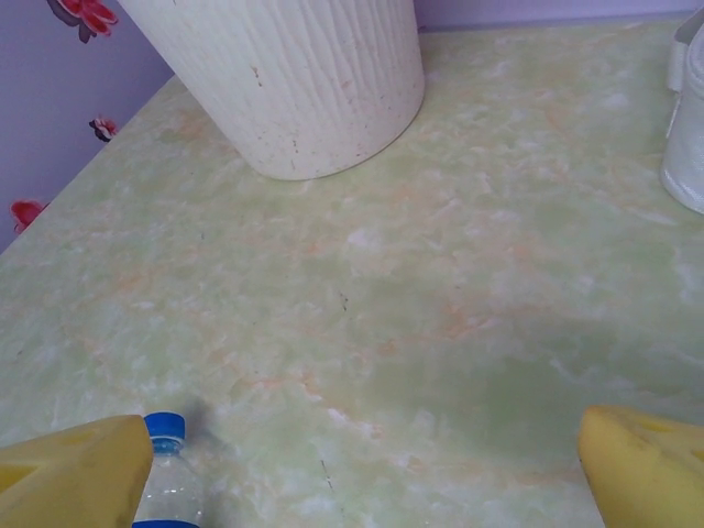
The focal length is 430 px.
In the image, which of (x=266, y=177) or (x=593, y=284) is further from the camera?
(x=266, y=177)

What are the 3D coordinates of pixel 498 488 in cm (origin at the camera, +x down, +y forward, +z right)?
(12.3, 23.3, 7.9)

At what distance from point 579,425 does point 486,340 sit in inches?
2.80

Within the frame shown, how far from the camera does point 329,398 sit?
29.5 cm

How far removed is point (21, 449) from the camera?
7.6 centimetres

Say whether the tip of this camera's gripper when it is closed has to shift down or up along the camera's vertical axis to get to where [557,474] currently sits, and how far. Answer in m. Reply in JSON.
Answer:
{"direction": "down", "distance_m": 0.077}

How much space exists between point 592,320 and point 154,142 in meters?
0.568

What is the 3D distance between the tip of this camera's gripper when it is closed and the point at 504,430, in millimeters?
187

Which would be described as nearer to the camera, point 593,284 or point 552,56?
point 593,284

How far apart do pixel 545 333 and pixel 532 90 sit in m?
0.250

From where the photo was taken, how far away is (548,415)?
9.67 inches

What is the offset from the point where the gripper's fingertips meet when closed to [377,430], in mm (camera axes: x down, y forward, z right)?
(69, 179, 13)

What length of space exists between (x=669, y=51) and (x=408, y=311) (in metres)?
0.332

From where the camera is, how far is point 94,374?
0.378m

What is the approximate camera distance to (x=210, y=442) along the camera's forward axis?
0.304 meters

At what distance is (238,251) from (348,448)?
21.6 centimetres

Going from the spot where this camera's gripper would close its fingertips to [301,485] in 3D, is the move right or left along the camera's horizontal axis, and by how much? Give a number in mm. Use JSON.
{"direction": "left", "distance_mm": 35}

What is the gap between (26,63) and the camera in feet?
1.927

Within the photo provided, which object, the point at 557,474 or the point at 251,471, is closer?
the point at 557,474

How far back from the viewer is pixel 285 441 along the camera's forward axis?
0.287m

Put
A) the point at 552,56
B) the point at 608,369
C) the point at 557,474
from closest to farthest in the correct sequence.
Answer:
the point at 557,474 → the point at 608,369 → the point at 552,56

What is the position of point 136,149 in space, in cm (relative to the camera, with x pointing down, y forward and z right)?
(-16.1, 59.1, -30.3)

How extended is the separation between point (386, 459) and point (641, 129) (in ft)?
1.040

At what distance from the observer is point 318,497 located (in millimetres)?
260

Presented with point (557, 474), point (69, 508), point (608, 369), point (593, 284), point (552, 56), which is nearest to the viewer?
point (69, 508)

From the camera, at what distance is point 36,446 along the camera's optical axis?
7.7 cm

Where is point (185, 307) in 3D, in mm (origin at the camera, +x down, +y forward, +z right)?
(39, 388, -154)
